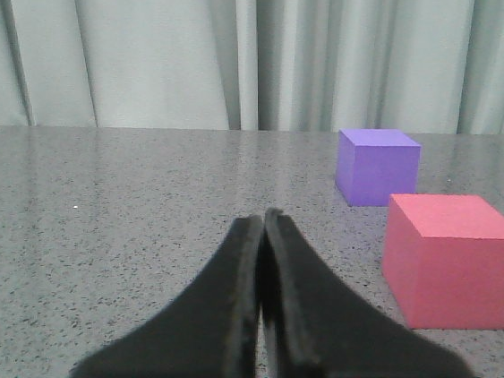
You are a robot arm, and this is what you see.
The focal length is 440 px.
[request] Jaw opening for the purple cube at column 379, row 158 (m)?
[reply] 0.08m
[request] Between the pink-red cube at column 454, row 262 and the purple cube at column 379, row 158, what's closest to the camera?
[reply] The pink-red cube
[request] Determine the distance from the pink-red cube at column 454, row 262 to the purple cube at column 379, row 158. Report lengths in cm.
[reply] 17cm
